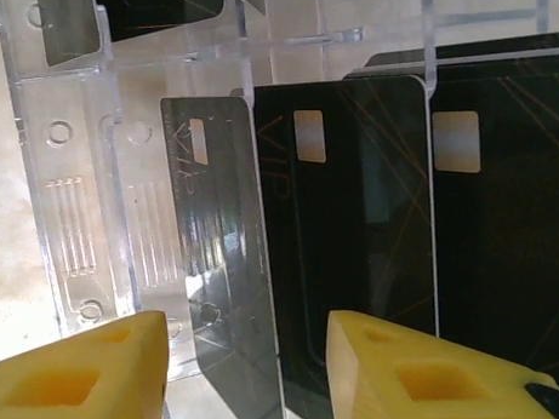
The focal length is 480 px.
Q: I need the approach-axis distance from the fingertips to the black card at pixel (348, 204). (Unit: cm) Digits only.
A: 1.3
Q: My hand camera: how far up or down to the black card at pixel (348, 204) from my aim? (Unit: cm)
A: 2.2 up
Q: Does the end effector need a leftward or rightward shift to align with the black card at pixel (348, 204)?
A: right
